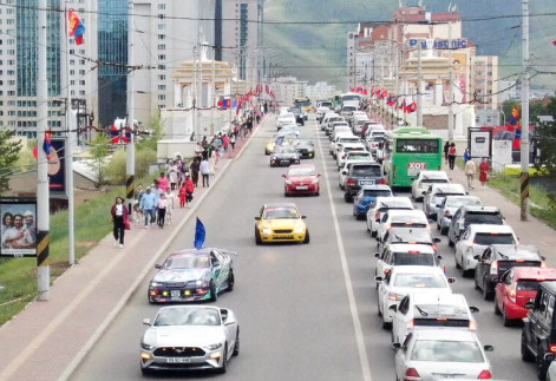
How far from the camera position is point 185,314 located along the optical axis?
89.3 feet

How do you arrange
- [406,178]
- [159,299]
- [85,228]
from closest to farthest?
[159,299] → [85,228] → [406,178]

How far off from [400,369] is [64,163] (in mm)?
18311

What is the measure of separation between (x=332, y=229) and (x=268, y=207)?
3.97 meters

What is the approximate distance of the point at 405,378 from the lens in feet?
73.3

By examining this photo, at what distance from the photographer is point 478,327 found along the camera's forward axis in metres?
31.7

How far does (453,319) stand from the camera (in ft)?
87.8

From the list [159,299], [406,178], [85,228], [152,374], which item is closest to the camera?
[152,374]

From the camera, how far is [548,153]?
201 ft

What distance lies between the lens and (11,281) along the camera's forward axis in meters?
44.0

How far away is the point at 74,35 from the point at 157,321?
53.1 feet

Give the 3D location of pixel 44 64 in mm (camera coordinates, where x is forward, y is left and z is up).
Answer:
(36175, 5968, 3224)

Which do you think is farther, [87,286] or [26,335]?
[87,286]

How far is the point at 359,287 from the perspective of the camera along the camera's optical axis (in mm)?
37763

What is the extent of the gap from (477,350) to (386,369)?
4.27m

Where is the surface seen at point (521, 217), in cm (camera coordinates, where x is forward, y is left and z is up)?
(5326, -916, -102)

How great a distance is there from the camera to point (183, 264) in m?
35.4

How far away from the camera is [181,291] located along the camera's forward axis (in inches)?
1356

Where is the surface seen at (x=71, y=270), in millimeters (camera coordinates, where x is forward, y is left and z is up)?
(40630, 5946, -2310)

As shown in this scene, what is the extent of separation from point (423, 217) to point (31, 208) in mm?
13630

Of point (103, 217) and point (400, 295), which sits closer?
point (400, 295)

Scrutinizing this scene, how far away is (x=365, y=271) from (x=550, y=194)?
22121 millimetres

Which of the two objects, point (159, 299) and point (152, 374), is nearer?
point (152, 374)
